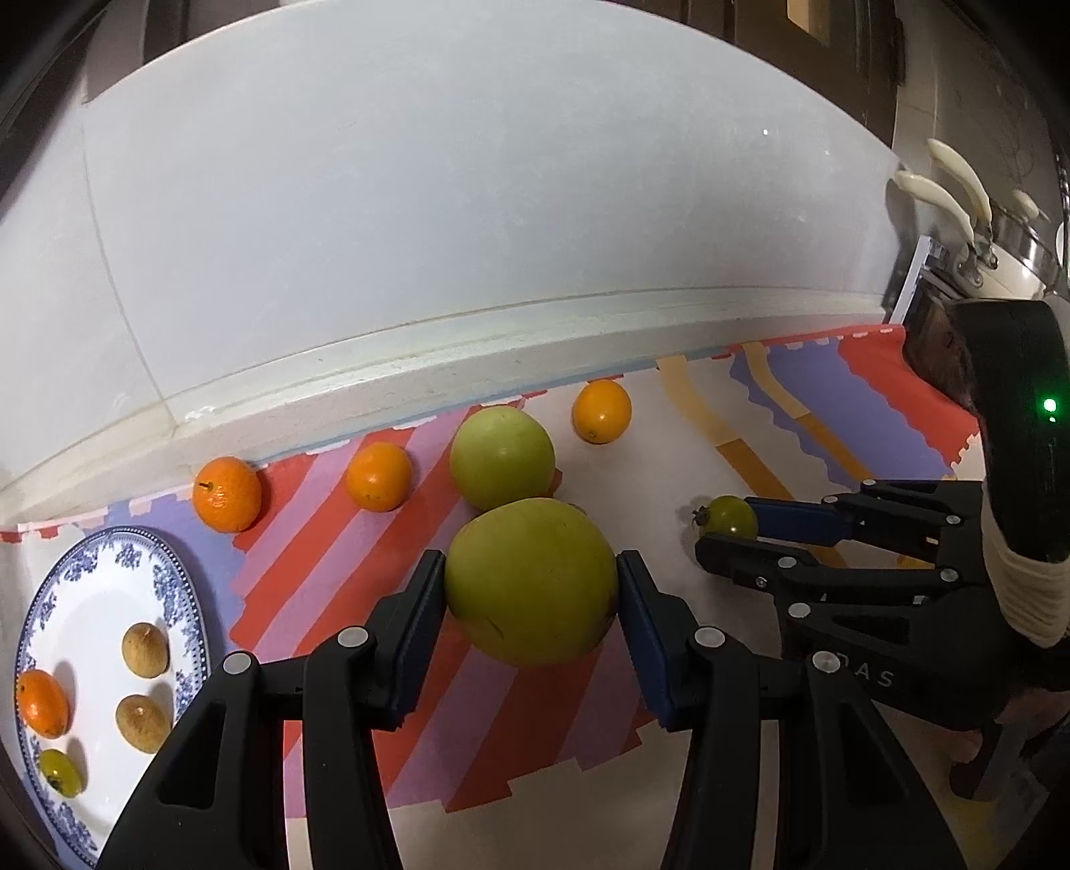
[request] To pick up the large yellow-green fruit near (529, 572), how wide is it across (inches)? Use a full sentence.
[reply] Width-wise, the large yellow-green fruit near (529, 572) comes in at 1.8 inches.
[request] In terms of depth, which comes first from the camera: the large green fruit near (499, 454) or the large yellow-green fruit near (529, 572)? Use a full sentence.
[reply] Between the large green fruit near (499, 454) and the large yellow-green fruit near (529, 572), the lens is nearest to the large yellow-green fruit.
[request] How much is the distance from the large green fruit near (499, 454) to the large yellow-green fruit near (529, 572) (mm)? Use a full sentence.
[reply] The distance of the large green fruit near (499, 454) from the large yellow-green fruit near (529, 572) is about 86 millimeters.
